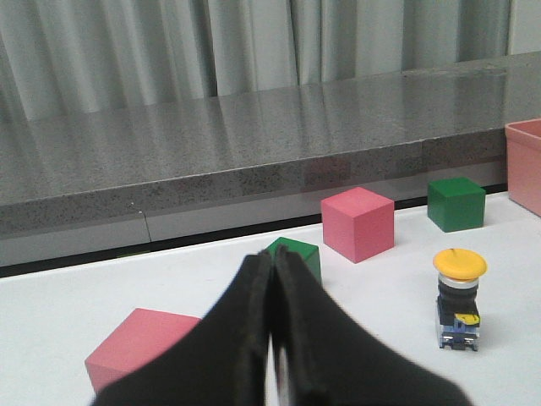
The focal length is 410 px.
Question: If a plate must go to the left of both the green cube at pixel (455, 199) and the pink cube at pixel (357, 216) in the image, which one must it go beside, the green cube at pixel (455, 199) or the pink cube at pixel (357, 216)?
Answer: the pink cube

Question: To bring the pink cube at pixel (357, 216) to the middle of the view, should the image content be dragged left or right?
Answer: left

